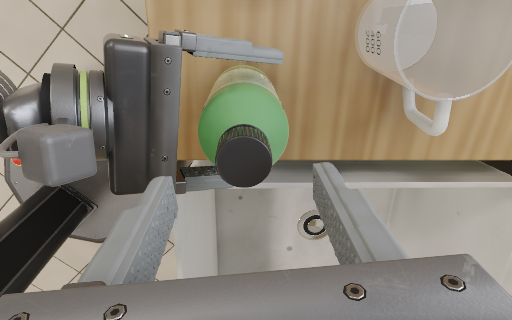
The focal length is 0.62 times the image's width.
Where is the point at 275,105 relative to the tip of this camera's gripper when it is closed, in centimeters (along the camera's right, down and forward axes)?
(2.0, -5.2, 6.2)

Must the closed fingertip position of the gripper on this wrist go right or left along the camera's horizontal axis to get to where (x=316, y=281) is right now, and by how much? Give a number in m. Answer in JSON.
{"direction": "right", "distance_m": 0.019}

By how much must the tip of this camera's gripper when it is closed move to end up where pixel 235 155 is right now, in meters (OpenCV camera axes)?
(-0.006, -0.016, 0.023)

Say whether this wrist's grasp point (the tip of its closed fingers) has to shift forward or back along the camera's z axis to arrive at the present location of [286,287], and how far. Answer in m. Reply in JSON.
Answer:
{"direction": "back", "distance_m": 0.093}

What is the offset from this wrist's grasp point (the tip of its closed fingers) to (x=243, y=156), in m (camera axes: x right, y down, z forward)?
(-0.001, -0.016, 0.023)

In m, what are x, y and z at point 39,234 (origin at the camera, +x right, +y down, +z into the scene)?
(-0.585, 0.201, 0.867)

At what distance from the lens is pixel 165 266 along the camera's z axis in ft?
5.015

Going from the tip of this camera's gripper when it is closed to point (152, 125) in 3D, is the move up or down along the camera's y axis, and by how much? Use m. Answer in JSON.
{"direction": "up", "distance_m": 0.038}

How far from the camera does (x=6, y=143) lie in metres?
0.154

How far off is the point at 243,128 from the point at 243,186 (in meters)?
0.035

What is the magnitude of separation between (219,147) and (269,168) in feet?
0.105

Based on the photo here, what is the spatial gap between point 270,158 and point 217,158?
3.1cm

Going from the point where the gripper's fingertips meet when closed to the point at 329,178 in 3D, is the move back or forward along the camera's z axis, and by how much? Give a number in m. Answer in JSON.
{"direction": "back", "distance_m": 0.021}

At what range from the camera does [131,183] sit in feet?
0.778

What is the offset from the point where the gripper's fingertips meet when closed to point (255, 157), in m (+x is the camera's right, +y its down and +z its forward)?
(0.006, -0.015, 0.024)

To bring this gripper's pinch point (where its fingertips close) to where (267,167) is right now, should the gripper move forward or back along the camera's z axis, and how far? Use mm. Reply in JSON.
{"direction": "forward", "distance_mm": 27}

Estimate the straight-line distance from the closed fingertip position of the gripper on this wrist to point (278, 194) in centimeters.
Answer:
61.0

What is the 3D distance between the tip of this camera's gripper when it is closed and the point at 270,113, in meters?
0.074

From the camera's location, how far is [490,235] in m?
0.501

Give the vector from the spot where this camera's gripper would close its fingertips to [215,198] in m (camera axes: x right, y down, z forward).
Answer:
(-0.090, 0.078, 0.597)
